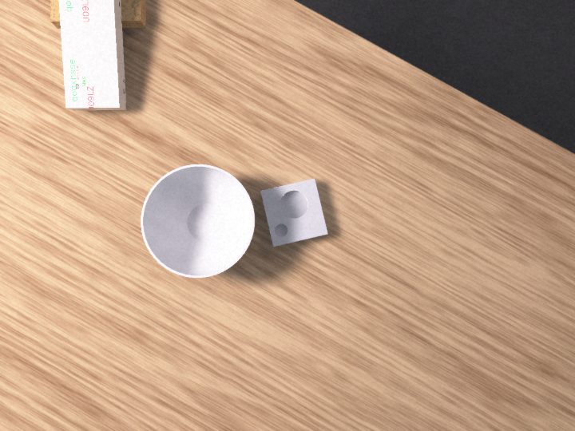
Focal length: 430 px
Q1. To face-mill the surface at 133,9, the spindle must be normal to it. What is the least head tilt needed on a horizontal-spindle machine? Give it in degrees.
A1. 90°

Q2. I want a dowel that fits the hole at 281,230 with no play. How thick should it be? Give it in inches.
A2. 0.7 in

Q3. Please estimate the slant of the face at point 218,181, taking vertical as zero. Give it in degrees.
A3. 36°

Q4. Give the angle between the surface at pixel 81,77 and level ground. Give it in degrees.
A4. 10°

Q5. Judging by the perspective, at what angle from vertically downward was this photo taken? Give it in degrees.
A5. 3°

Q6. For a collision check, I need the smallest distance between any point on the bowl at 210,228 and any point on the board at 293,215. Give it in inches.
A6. 1.0 in

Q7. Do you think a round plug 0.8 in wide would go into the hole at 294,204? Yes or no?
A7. yes

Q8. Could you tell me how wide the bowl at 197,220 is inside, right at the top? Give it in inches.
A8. 5.4 in

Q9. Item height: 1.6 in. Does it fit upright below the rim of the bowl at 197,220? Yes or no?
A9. yes

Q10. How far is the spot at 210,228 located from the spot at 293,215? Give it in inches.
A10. 4.6 in

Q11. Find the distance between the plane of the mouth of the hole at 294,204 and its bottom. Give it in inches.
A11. 0.4 in

